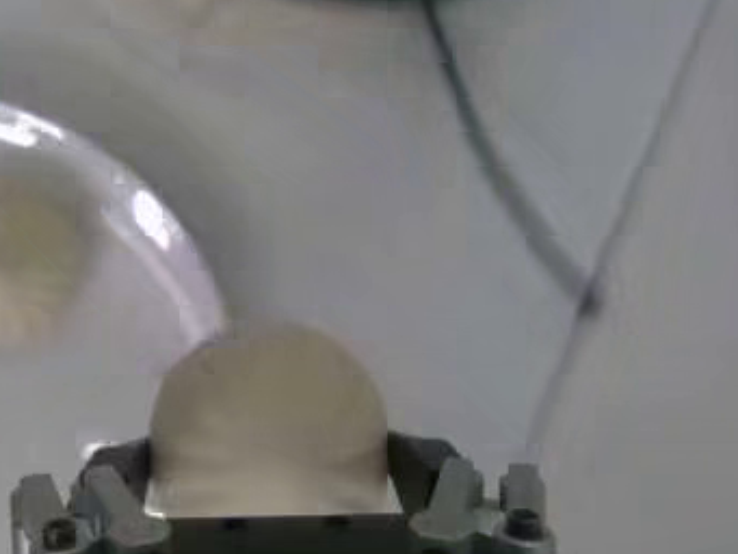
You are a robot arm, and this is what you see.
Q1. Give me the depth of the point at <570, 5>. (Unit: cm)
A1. Depth: 52.2 cm.

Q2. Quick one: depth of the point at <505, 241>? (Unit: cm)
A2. The depth is 50.3 cm.

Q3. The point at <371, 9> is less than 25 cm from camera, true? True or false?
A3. False

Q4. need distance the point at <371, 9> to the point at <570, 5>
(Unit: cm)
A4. Looks like 15.4 cm.

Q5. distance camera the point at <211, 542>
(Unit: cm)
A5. About 15.2 cm.

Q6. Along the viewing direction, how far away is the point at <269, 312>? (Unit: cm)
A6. About 42.5 cm from the camera.

